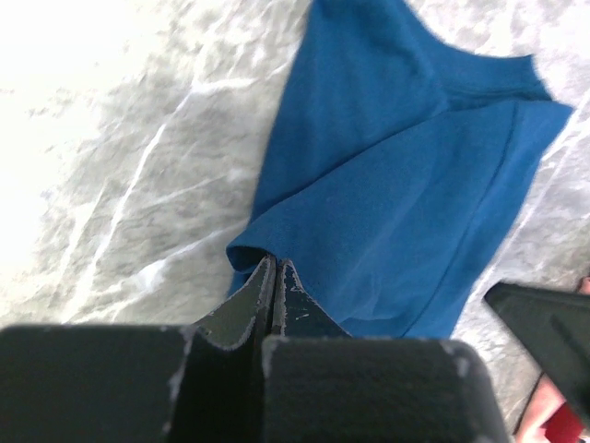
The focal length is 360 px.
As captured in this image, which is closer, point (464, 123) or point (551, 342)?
point (551, 342)

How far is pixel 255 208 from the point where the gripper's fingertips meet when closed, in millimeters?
56

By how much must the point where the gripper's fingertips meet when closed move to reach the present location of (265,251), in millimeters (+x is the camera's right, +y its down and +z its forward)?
(-9, -4, 36)

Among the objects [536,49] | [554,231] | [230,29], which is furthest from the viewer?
[554,231]

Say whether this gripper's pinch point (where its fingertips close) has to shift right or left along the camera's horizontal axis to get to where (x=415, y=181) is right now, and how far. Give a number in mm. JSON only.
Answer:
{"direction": "right", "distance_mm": 80}

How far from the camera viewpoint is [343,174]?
0.202 m

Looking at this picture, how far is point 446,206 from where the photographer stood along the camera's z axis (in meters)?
0.244

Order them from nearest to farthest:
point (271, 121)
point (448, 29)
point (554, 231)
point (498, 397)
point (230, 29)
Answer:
point (230, 29)
point (271, 121)
point (448, 29)
point (554, 231)
point (498, 397)

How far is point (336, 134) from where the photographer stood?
0.201 m

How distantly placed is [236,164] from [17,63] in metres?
0.096

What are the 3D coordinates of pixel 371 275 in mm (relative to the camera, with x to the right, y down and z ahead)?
(50, 33, 232)

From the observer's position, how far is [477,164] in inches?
9.40

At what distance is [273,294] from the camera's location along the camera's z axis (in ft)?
0.342

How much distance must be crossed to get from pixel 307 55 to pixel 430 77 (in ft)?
0.265

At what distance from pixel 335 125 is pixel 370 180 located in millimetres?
36

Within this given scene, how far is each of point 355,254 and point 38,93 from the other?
6.47 inches

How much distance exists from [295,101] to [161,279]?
0.116m

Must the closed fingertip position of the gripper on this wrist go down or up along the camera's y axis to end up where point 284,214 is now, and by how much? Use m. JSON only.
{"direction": "up", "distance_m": 0.023}

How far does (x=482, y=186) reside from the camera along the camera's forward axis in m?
0.246

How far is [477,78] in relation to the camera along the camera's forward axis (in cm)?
23.7

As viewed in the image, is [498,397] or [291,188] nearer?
[291,188]

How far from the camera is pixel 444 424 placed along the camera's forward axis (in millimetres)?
29

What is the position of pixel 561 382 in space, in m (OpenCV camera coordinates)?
(0.144, 0.085, 0.192)

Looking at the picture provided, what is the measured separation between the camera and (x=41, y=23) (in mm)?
135

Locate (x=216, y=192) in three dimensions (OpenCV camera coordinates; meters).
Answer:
(-0.040, -0.016, 0.187)

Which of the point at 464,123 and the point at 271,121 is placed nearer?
the point at 271,121

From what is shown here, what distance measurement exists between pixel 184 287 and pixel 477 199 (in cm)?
20.2
